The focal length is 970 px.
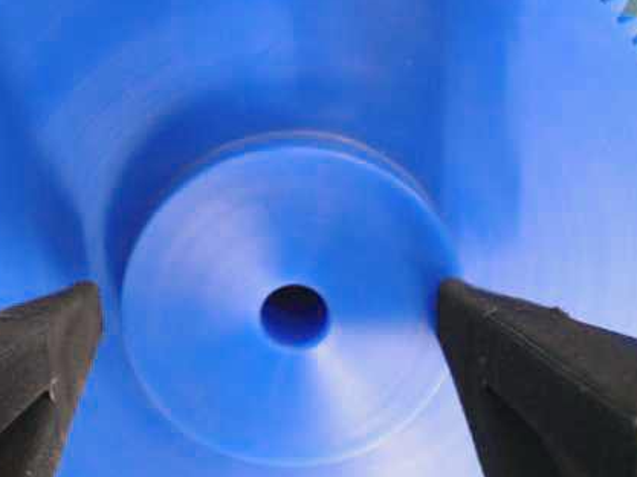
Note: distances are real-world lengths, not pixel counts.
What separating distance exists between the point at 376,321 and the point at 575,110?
0.057m

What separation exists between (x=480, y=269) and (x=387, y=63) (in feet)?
0.154

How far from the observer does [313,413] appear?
19.3 cm

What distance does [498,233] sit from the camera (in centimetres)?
20.0

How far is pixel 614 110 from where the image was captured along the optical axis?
19.4cm

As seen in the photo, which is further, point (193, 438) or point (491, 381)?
point (193, 438)

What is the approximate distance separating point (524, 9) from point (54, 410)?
0.373 ft

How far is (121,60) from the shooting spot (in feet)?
0.607

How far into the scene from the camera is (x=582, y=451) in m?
0.108

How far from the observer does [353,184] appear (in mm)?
186

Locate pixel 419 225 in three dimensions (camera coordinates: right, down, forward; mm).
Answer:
(20, -3, 190)

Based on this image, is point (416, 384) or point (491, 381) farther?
point (416, 384)

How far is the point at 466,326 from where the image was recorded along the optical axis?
152 mm

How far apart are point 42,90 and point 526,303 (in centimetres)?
10.1

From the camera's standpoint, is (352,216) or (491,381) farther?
(352,216)

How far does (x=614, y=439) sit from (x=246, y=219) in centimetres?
10.0

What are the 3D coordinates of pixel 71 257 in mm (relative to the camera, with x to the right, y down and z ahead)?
(-50, 4, 196)

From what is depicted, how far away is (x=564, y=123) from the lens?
194 millimetres

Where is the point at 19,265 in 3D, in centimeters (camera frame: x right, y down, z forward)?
(-6.1, 0.5, 19.6)

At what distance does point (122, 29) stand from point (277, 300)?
6.1 centimetres

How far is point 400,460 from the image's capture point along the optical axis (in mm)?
205
